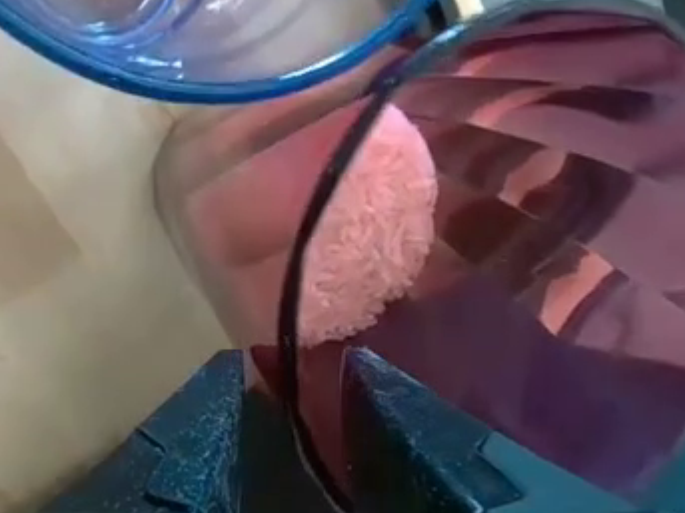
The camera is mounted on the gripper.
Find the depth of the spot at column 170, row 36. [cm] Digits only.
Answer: 22.4
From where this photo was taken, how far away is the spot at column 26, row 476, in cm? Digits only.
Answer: 23.0
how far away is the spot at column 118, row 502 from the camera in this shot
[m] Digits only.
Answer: 0.058
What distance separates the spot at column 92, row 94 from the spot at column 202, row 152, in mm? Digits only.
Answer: 44
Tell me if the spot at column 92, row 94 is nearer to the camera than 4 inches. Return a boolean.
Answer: False
